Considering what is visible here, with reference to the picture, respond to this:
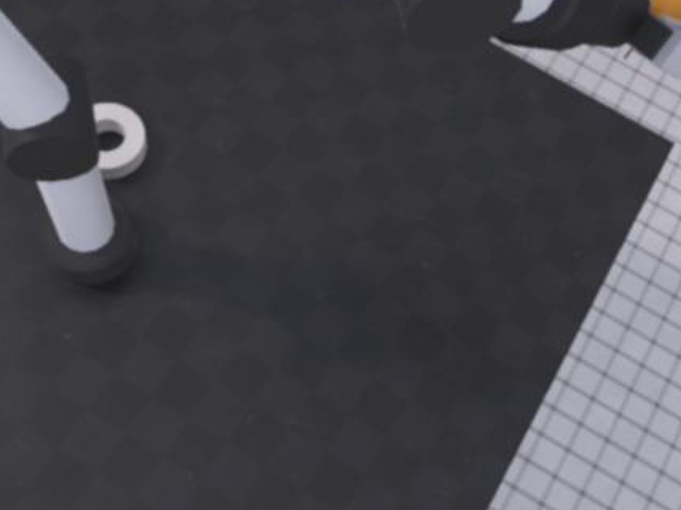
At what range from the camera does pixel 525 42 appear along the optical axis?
50.0 cm

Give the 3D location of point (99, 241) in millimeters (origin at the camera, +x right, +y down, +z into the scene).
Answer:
(-186, -10, 732)

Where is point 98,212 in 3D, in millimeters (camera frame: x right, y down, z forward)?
(-178, -31, 694)

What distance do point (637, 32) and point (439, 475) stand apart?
366 mm

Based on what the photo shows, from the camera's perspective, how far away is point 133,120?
80.6cm

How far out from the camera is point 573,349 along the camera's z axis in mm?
1685

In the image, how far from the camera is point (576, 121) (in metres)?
0.875

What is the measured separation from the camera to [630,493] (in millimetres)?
1592

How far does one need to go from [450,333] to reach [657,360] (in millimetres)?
1043

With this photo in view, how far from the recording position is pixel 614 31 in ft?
1.743

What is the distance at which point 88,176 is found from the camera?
2.115ft

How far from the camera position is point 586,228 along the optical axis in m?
0.831

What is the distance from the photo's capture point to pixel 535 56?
76.16 inches

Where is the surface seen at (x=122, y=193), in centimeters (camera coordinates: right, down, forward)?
(-18.4, -5.2, 79.9)
